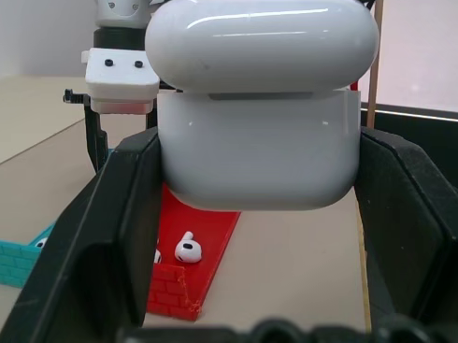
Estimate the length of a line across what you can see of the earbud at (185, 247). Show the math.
Physical span ≈ 1.6 cm
Opposite edges: (176, 247), (200, 247)
Span in pixels = 200 − 176 = 24 px
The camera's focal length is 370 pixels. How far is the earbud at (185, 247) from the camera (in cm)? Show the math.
Distance = focal length × physical span / span in pixels = 370 × 1.6 / 24 = 24.7 cm
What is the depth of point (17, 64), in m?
0.87
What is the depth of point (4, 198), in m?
0.34
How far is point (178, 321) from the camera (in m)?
0.20
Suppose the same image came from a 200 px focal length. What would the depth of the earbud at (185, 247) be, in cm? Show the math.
Distance = focal length × physical span / span in pixels = 200 × 1.6 / 24 = 13.3 cm
